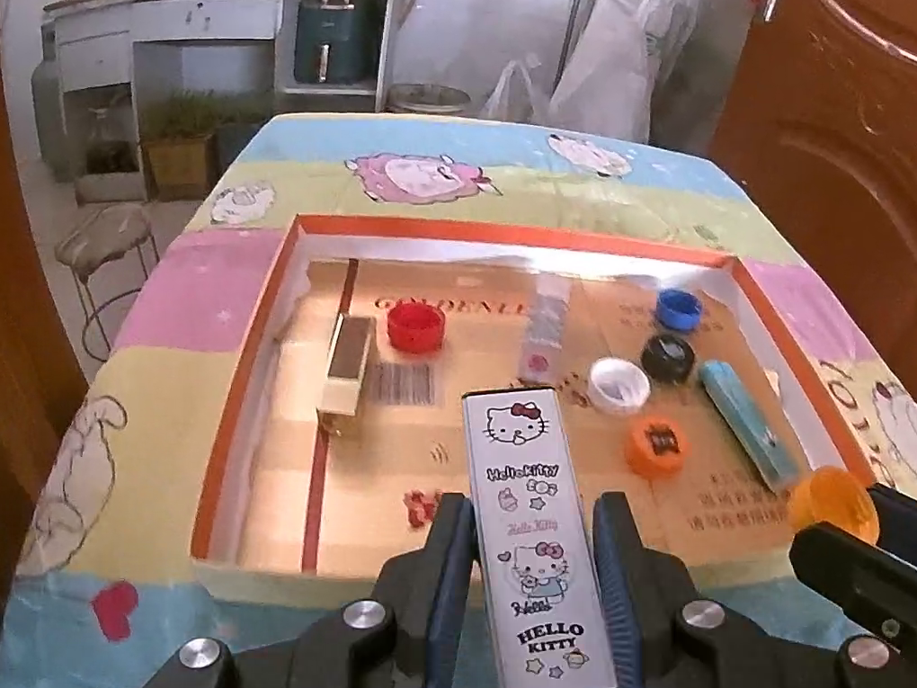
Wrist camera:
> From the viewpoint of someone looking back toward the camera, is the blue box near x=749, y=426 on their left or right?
left
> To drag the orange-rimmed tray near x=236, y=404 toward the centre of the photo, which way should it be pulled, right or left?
right
